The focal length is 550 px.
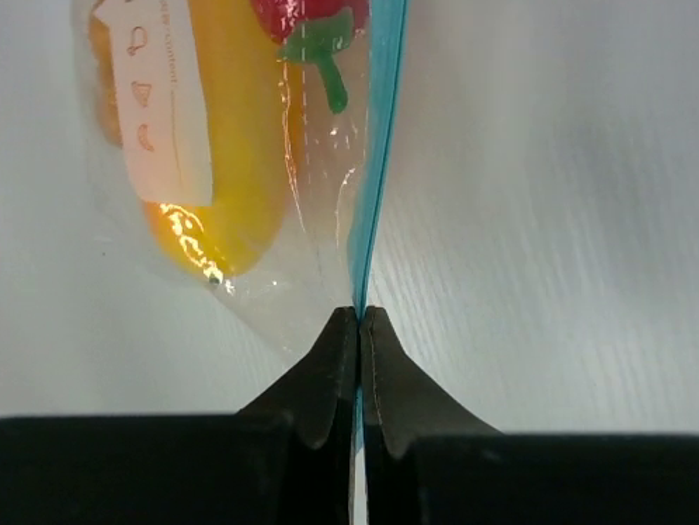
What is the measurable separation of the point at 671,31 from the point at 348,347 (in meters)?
0.141

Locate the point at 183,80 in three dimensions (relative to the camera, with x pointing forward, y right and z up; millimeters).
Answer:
(173, -53, 58)

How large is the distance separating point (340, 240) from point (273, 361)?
0.246ft

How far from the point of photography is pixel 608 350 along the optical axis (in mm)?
195

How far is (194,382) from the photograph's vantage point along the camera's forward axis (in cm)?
29.5

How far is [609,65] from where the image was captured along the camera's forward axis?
0.173 meters

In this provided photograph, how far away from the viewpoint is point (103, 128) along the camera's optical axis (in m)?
0.279

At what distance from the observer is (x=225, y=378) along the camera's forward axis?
0.284m

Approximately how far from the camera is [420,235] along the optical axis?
0.217 metres

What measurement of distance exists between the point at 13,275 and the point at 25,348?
0.164 ft

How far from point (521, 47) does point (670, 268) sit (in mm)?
90

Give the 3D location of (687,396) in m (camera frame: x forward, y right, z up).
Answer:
(0.187, 0.117, -0.046)

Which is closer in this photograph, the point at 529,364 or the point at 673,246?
the point at 673,246

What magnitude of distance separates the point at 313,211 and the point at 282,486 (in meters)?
0.194

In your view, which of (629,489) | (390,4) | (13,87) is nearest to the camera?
(629,489)

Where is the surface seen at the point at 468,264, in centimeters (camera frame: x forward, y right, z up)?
(21.1, 4.6, -0.1)

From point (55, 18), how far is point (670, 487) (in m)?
0.326

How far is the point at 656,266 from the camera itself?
7.14 inches

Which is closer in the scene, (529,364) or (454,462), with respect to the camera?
(454,462)

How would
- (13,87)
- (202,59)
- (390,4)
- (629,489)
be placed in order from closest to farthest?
(629,489) → (202,59) → (390,4) → (13,87)

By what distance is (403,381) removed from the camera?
0.306ft

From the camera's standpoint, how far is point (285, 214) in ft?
0.733
